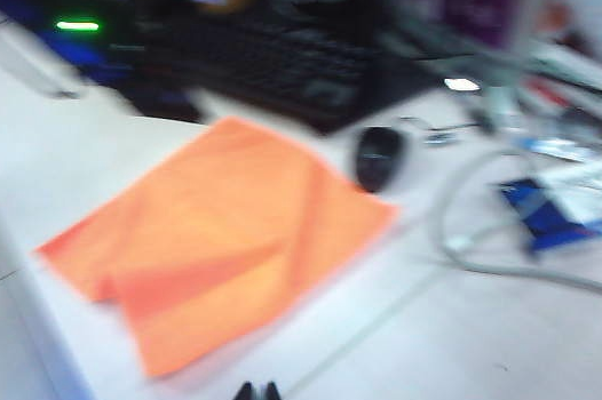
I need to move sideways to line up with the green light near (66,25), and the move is 15.4 cm left.
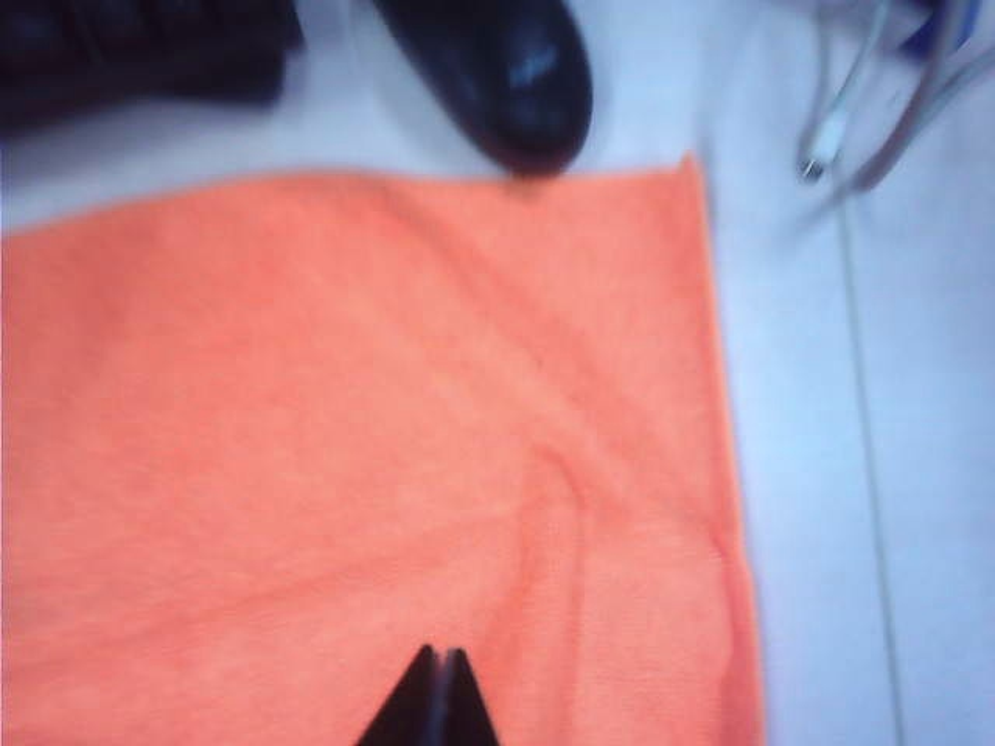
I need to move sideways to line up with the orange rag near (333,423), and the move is 5.6 cm left.
